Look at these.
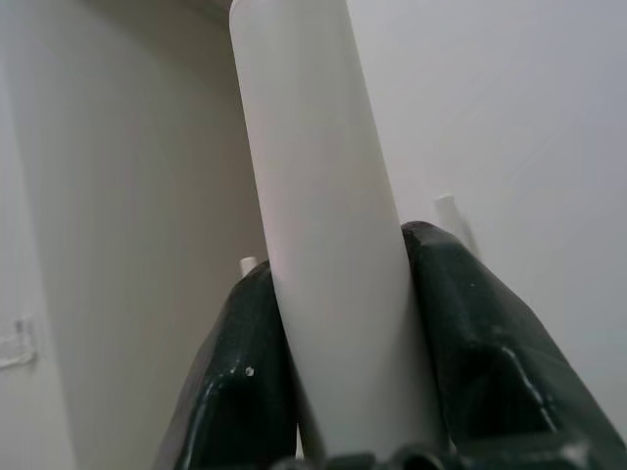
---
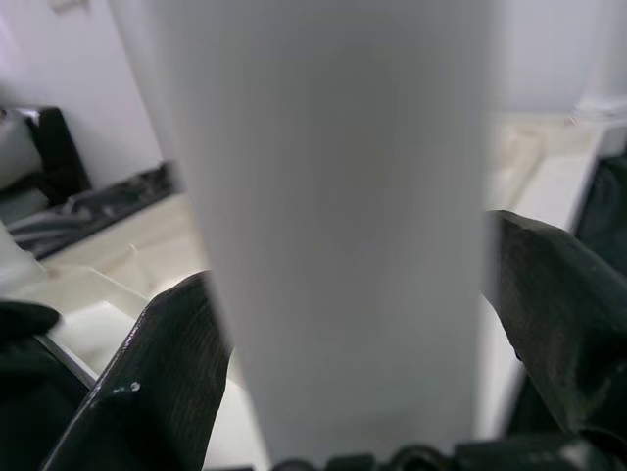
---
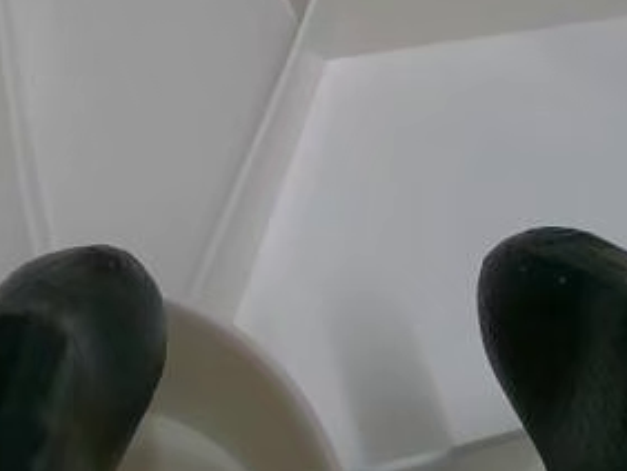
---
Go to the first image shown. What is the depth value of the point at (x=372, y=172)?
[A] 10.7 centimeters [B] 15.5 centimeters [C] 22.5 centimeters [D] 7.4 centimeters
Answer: [D] 7.4 centimeters
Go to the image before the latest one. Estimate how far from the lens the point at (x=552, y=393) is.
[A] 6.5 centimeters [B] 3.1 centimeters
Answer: [A] 6.5 centimeters
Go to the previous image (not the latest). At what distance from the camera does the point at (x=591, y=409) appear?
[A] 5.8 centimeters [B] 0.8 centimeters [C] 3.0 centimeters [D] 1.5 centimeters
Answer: [A] 5.8 centimeters
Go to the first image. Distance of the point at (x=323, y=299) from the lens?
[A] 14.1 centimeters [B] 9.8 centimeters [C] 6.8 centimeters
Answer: [C] 6.8 centimeters
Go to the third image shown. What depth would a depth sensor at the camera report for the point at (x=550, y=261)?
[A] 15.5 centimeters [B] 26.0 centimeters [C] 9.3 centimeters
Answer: [C] 9.3 centimeters
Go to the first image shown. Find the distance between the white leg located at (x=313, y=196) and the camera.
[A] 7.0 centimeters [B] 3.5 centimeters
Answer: [A] 7.0 centimeters
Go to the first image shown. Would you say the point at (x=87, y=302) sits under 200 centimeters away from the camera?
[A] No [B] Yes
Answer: [B] Yes
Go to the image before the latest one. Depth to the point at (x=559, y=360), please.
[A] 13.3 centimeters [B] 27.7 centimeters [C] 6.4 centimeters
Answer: [C] 6.4 centimeters
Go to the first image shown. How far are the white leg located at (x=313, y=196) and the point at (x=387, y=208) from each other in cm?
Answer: 1.4 centimeters
